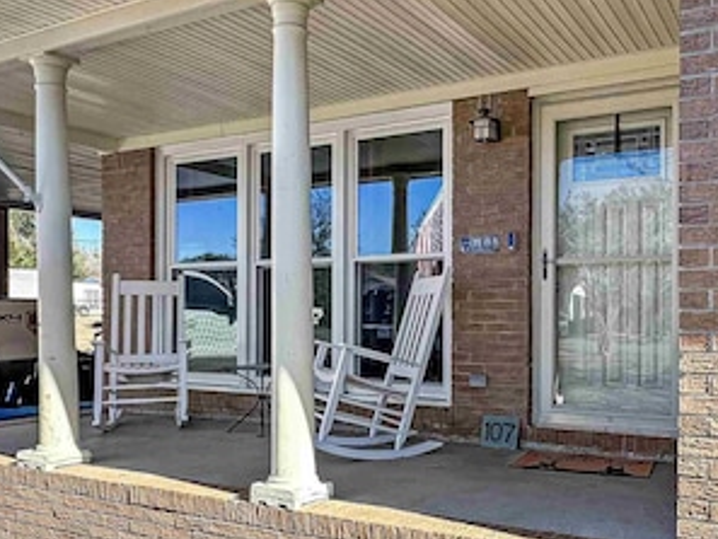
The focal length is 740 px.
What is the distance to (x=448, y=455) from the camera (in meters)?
4.03

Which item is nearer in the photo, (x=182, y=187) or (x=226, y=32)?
(x=226, y=32)

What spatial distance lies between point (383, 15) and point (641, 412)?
2500mm

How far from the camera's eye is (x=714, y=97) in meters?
2.10

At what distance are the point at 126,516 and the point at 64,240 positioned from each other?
60.3 inches

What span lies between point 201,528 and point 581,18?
9.51 feet

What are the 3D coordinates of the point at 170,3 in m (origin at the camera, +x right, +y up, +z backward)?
(-0.83, 1.21, -3.59)

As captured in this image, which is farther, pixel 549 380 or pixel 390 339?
pixel 390 339

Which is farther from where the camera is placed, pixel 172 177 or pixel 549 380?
pixel 172 177

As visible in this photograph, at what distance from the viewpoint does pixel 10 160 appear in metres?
7.44

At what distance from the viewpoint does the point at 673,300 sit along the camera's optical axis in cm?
385

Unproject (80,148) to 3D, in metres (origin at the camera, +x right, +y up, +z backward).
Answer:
(-2.45, 1.09, -7.22)

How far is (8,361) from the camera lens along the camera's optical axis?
25.1ft

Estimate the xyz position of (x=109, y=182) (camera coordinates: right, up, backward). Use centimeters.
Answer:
(-204, 73, -669)

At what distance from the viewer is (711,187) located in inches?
82.3

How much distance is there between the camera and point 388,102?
4.93 metres

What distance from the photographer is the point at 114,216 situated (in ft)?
21.6

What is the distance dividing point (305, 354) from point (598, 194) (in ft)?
6.76

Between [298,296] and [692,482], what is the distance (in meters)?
1.72

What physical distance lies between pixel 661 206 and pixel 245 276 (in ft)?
10.4

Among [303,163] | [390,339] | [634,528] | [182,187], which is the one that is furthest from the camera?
[182,187]

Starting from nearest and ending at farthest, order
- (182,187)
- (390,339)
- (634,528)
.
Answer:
1. (634,528)
2. (390,339)
3. (182,187)

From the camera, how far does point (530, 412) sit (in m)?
4.26
